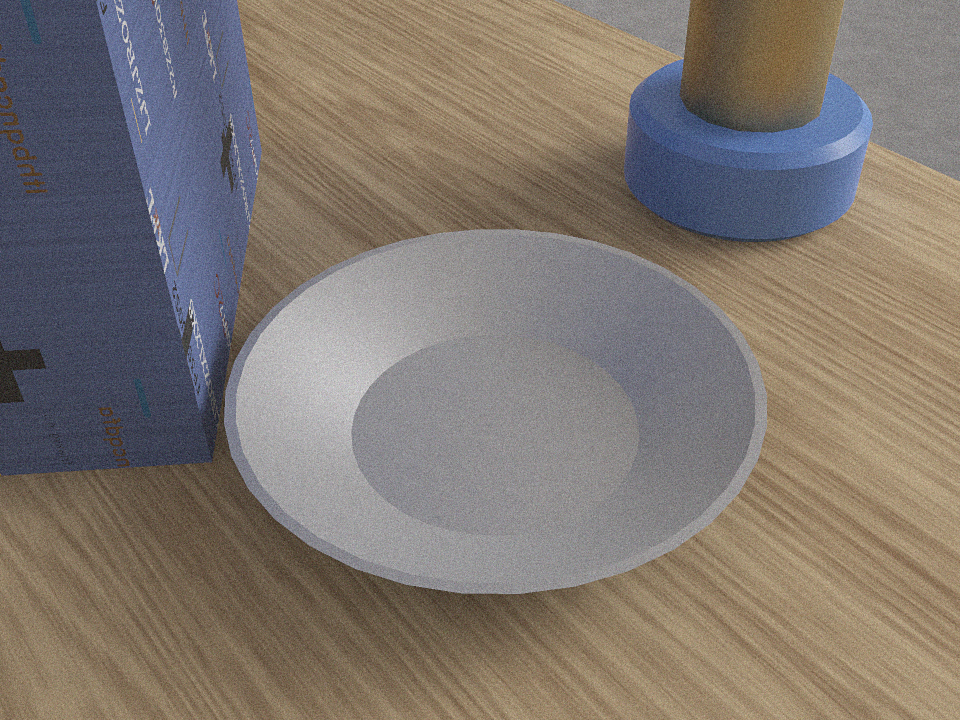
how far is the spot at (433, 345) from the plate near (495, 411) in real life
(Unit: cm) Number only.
3.5

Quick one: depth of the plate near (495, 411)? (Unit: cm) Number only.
30.2

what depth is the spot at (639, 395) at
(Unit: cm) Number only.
30.4

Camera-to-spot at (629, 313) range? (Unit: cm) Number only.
32.0

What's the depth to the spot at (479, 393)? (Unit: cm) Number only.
30.8

